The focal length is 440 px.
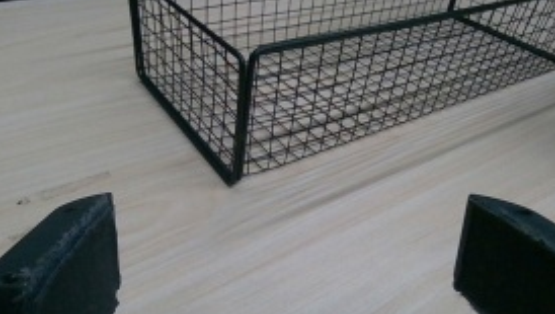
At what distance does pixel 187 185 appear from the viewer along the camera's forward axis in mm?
251

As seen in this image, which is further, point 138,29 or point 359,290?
point 138,29

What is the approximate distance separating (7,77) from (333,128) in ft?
0.815

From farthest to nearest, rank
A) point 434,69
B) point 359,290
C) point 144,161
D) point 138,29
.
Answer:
1. point 434,69
2. point 138,29
3. point 144,161
4. point 359,290

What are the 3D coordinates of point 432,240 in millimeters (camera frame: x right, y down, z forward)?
(82, 45, 237)

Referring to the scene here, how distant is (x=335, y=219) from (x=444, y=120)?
0.144 metres

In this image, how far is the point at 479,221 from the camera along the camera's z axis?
0.299 ft

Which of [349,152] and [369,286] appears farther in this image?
[349,152]

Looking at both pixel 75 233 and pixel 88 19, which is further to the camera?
pixel 88 19

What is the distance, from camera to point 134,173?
0.838ft

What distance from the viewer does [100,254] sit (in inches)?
3.34

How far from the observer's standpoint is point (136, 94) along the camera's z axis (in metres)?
0.325

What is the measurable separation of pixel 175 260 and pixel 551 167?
0.252 m

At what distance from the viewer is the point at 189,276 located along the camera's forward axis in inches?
7.93

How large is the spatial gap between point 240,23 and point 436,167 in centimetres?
25.3

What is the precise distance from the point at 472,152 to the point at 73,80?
29.5cm

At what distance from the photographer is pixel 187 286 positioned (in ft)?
0.645

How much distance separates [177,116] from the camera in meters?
0.299

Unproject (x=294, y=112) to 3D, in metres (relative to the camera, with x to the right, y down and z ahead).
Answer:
(0.011, -0.030, 0.309)

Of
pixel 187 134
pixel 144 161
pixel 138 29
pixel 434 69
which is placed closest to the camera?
pixel 144 161

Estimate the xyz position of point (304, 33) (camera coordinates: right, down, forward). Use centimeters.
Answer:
(2.6, -12.0, 44.4)

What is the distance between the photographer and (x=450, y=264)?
0.736 feet

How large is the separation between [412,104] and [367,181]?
108mm
